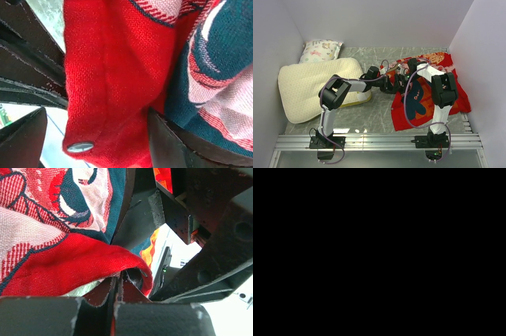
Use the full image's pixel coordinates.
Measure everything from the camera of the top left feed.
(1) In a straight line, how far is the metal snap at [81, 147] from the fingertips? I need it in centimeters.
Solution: Approx. 3.5 cm
